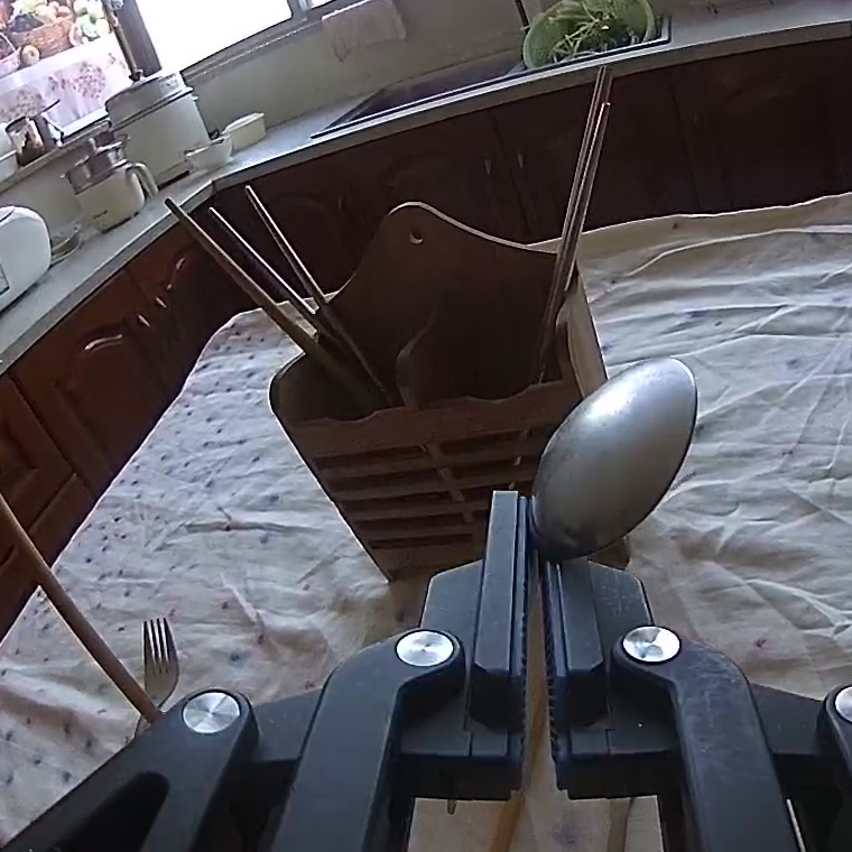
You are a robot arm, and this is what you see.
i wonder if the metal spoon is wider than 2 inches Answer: nope
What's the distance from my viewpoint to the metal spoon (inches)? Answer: 4 inches
